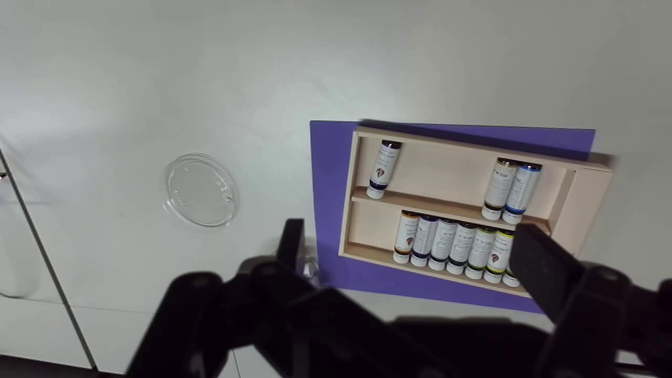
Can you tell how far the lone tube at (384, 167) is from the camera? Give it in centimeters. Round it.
I'd say 47 centimetres.

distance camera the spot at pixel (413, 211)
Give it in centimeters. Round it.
Maybe 48 centimetres.

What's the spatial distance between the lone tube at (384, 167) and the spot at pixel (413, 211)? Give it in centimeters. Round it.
Around 7 centimetres.

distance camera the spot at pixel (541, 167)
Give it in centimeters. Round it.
That's 43 centimetres.

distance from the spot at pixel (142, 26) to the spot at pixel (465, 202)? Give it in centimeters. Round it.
About 46 centimetres apart.

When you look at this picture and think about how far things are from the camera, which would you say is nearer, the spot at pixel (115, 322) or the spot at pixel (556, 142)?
That would be the spot at pixel (556, 142).

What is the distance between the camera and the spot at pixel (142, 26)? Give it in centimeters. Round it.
It's 48 centimetres away.

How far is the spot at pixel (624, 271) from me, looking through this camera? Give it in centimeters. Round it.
49 centimetres from the camera.

